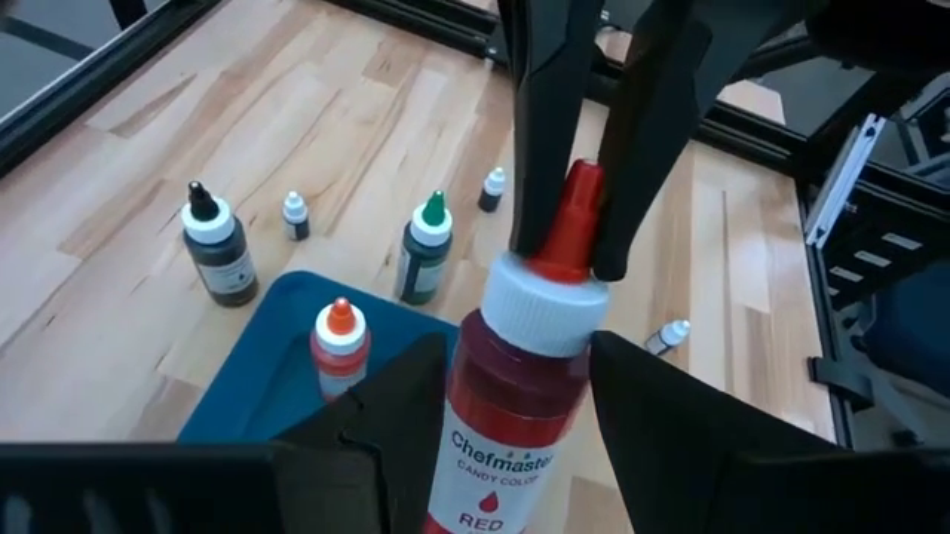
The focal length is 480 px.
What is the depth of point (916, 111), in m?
2.56
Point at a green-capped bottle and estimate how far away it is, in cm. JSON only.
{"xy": [423, 248], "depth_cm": 33.3}
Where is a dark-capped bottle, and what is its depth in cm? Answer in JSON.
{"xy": [220, 248], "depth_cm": 30.1}
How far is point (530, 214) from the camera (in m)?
0.10
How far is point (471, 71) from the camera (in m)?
0.58
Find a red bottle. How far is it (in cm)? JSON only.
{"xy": [511, 408], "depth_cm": 10.3}
